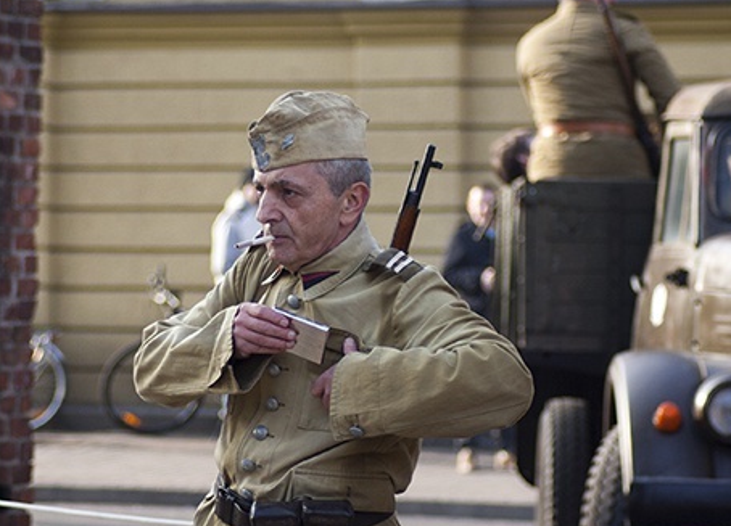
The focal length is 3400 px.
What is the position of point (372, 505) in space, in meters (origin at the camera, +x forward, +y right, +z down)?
(6.25, 0.01, 0.45)

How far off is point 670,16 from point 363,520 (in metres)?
21.8

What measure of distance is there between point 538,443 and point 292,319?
30.9 feet

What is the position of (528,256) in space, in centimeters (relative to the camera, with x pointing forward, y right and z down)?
(1437, 69, -3)

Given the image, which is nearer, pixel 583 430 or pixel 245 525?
pixel 245 525

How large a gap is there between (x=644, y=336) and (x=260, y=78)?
15201mm

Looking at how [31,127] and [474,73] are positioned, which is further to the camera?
[474,73]

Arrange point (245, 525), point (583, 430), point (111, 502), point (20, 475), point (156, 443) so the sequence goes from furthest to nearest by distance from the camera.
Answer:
point (156, 443) > point (111, 502) > point (583, 430) > point (20, 475) > point (245, 525)

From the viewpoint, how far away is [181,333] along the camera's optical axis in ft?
21.1

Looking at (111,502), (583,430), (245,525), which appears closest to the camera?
(245,525)

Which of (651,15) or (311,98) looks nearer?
(311,98)

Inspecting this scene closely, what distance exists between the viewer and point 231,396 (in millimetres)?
6437

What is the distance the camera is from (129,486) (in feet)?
70.9

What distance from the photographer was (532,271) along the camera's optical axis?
14.4 meters

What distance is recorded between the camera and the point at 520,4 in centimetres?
2792

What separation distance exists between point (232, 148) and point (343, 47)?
1.33 m

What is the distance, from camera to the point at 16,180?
1106 cm

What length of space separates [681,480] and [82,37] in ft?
61.4

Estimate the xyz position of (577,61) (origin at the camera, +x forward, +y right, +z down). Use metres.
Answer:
(15.30, 0.95, -0.91)

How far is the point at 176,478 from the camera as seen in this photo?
2255cm

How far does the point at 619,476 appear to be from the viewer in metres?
11.7

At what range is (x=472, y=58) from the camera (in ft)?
93.0

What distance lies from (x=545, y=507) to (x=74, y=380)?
1590cm
